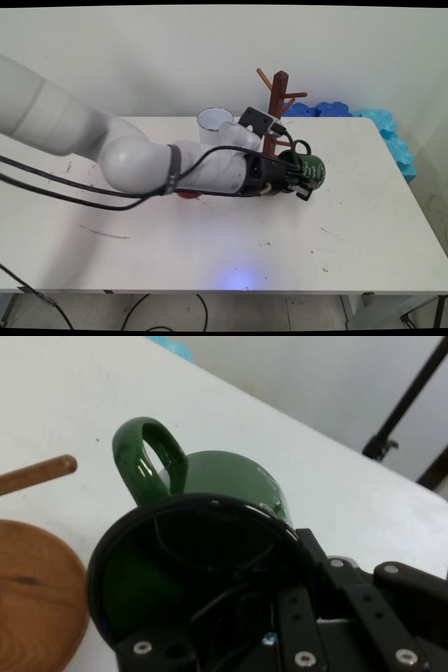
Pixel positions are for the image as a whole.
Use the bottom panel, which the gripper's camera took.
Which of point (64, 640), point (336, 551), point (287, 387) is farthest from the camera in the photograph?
point (287, 387)

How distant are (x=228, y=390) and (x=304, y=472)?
6.36 inches

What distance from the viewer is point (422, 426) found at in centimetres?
105.5

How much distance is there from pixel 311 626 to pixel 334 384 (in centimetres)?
98.9

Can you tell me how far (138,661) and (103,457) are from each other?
35.4 centimetres

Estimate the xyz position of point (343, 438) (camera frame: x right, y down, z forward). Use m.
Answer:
(0.316, -0.172, 1.126)

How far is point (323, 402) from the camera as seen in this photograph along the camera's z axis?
105.7 cm

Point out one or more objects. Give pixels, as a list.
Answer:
- green mug (233,480)
- peg (36,474)

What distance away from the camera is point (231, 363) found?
1.020 metres

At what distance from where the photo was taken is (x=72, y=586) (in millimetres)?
315

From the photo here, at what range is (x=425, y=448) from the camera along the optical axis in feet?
3.607

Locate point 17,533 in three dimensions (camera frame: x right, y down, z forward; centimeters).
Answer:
(-15.7, 2.3, 32.5)

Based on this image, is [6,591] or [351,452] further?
[351,452]

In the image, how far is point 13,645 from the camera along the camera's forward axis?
28.4 centimetres

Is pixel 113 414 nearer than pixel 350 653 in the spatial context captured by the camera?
No

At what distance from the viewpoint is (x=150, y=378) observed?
0.542 meters

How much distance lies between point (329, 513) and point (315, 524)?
2.7cm

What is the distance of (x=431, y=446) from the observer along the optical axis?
1094mm
